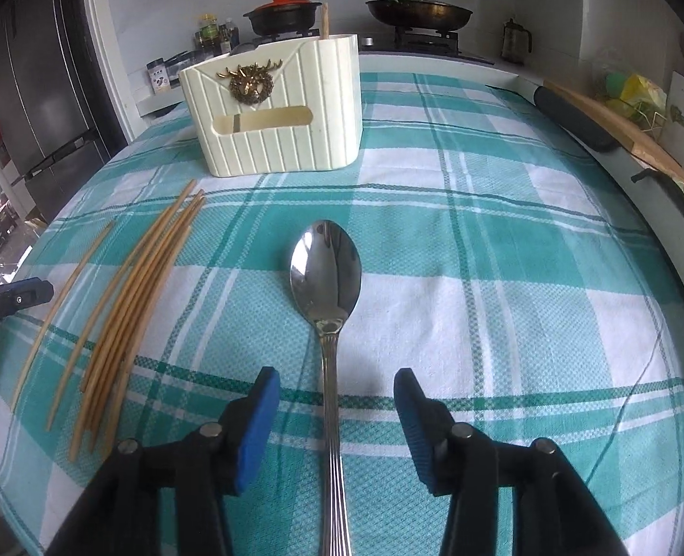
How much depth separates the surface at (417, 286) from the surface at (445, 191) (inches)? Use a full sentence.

The range offset of the surface at (445, 191) beyond the surface at (417, 286) is 2.4 in.

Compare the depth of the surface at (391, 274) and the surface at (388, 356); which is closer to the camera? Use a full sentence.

In the comparison between the surface at (391, 274) and the surface at (388, 356), the closer to the camera is the surface at (388, 356).

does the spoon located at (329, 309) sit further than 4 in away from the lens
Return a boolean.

true

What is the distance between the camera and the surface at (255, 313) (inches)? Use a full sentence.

The surface at (255, 313) lies at roughly 6.5 in from the camera.

